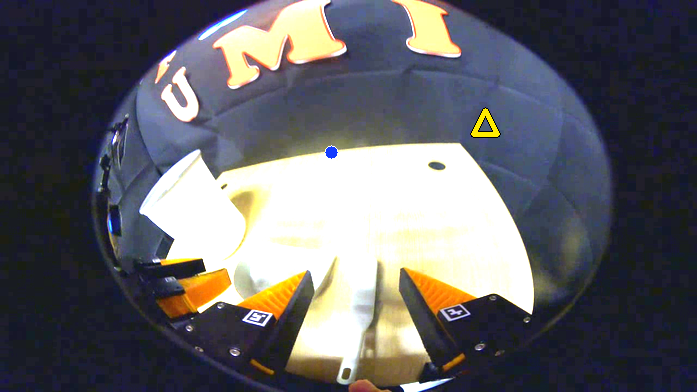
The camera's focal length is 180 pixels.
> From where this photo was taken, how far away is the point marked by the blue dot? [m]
Roughly 0.66 m.
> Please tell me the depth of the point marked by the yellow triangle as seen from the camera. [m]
Roughly 0.42 m.
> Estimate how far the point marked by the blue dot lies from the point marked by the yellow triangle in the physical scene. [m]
It comes to 0.61 m.
